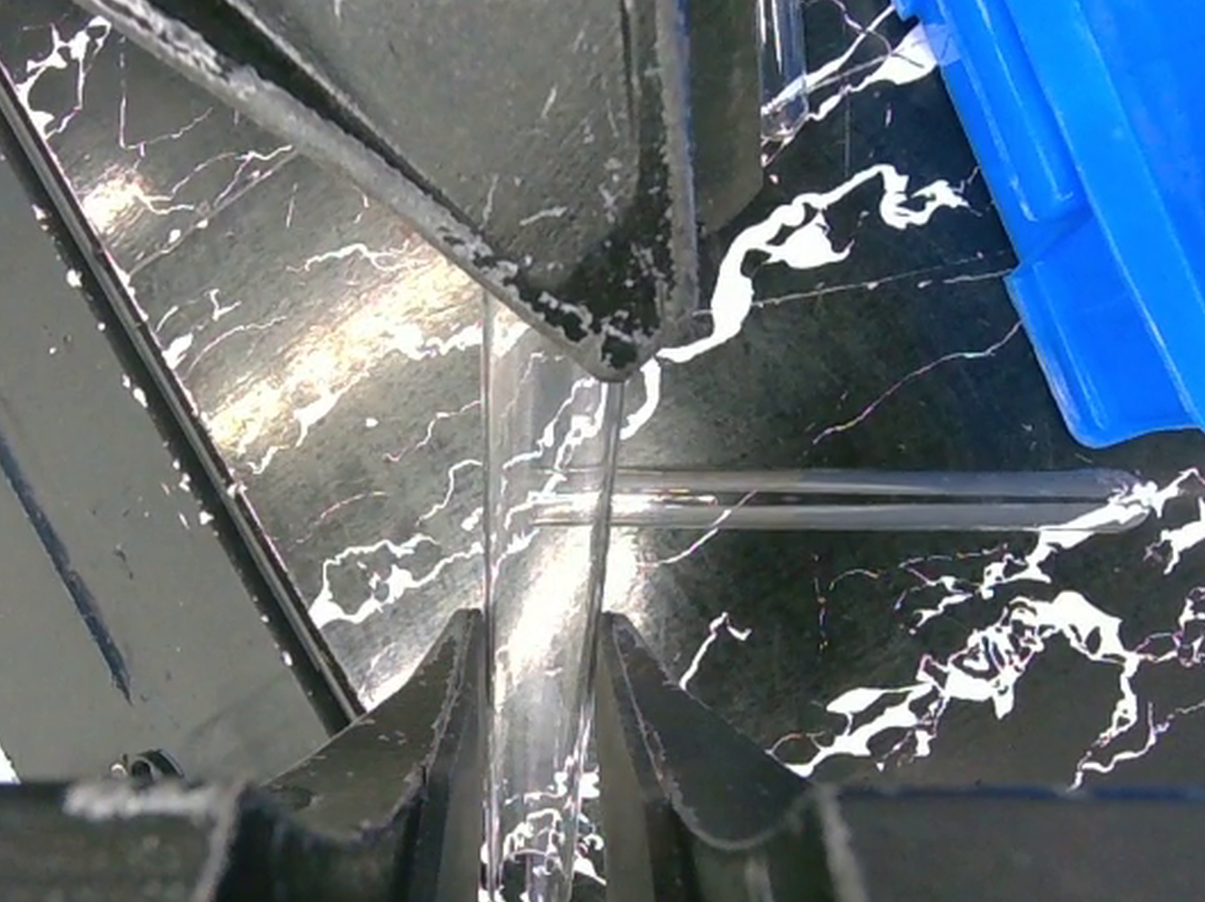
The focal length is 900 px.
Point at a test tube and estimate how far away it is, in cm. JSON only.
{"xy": [552, 417], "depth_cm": 11.9}
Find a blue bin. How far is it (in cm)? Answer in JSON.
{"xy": [1108, 85], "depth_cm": 17.5}
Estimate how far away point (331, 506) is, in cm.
30.2
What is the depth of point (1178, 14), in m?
0.241
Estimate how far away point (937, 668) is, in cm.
26.5
